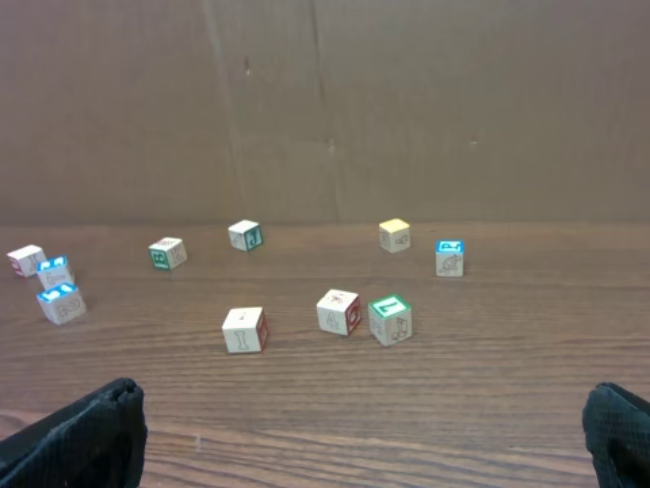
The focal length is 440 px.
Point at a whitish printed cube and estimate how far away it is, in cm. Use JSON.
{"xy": [339, 307], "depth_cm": 40.3}
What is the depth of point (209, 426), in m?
0.327
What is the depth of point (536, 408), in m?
0.318
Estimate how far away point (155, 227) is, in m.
0.700
